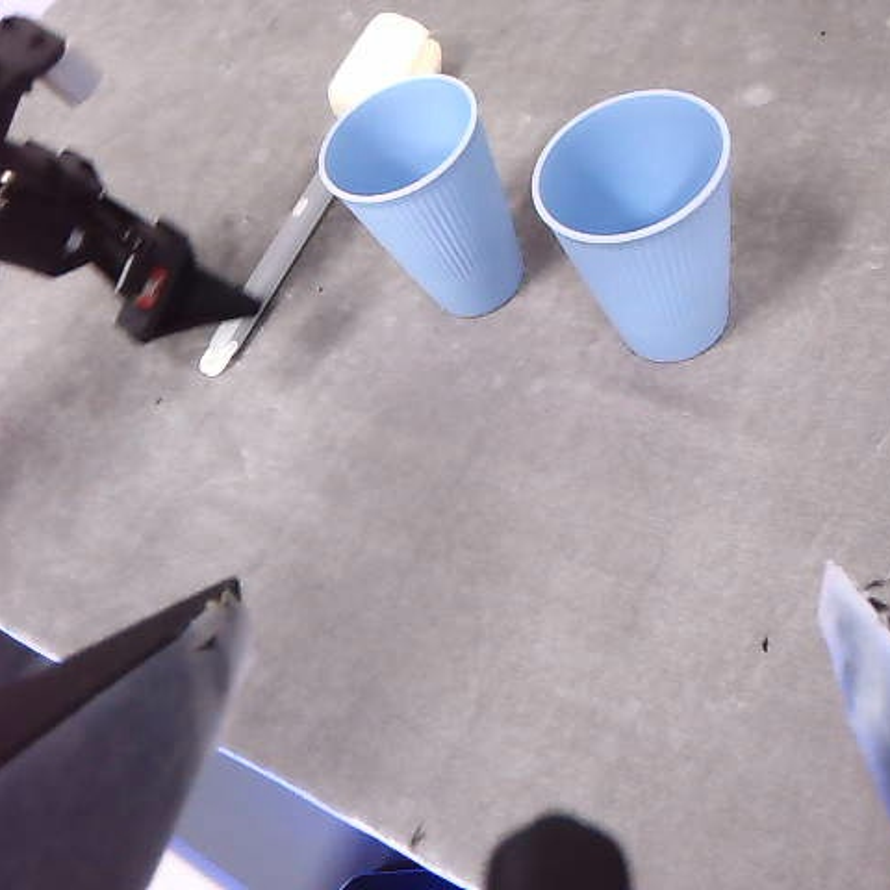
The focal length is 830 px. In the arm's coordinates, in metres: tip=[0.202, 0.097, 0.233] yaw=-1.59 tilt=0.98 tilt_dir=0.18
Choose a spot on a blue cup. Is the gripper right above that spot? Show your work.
Blue cup: pixel (631, 180)
Spot straight below the gripper: (699, 832)
Gap right in the picture ≈ 0.001 m
Gap up in the picture ≈ 0.265 m
Picture right, in the arm's axes = (cos(yaw), sin(yaw)) = (cos(-1.59), sin(-1.59)) = (-0.019, -1.000)
Picture up, in the arm's axes = (-sin(yaw), cos(yaw)) = (1.000, -0.019)
Move = gap right × picture right + gap up × picture up = 0.001 × (-0.019, -1.000) + 0.265 × (1.000, -0.019) = (0.265, -0.006) m
Target = tip + move = (0.202, 0.097) + (0.265, -0.006) = (0.467, 0.091) m
Distance to move = √(0.265² + (-0.006)²) = 0.265 m
Lined up (within 0.02 m)? 0.265 ≥ 0.02, so no
